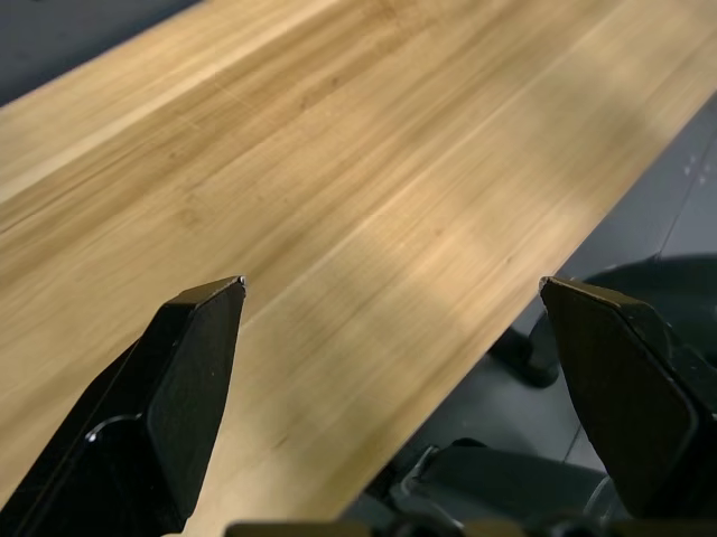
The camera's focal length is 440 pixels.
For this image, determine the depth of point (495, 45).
0.319 m.
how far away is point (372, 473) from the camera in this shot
0.208 m.
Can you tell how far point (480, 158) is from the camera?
0.281 m.
